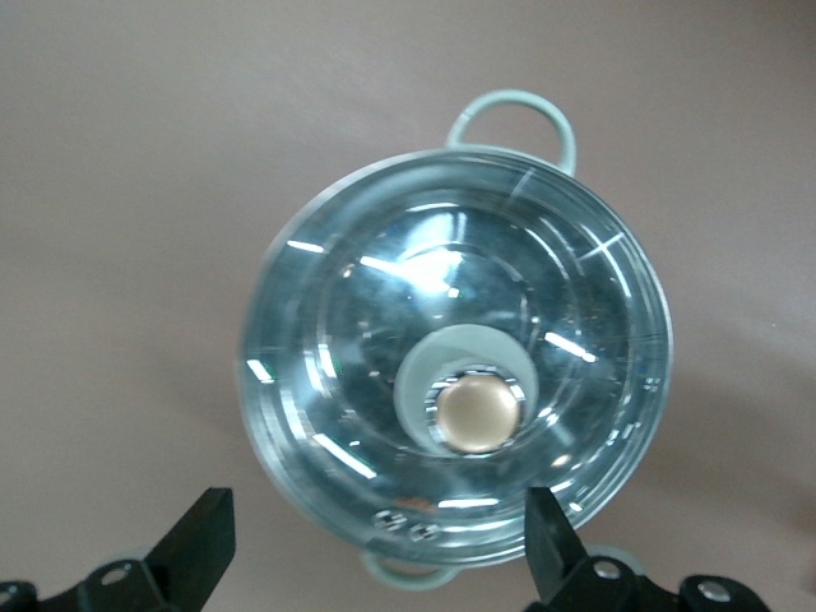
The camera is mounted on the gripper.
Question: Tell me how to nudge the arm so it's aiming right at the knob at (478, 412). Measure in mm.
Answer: 39 mm to the right, then 14 mm up.

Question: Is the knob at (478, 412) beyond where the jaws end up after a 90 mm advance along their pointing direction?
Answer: No.

